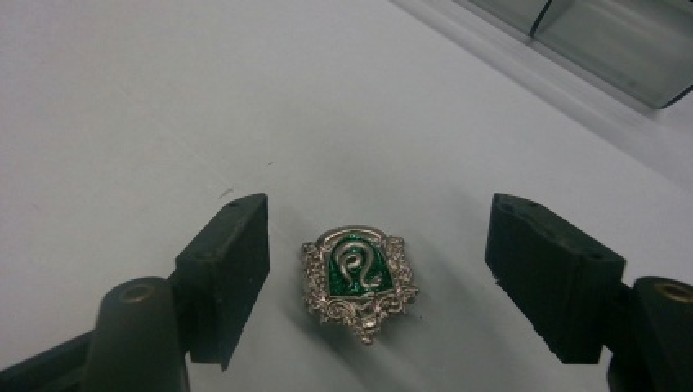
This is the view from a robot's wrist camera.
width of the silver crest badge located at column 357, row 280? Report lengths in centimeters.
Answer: 3.4 cm
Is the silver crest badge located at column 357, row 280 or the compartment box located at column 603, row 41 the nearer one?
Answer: the silver crest badge
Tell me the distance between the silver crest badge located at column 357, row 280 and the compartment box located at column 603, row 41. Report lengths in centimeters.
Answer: 16.0 cm
